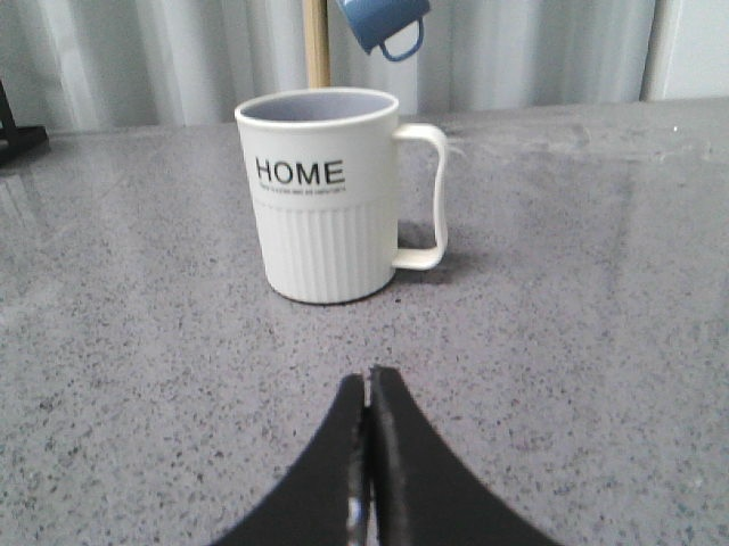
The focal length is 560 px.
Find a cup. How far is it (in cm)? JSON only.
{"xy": [330, 193], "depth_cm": 25.5}
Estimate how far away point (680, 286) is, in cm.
29.1
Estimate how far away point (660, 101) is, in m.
0.651
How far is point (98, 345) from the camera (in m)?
0.270
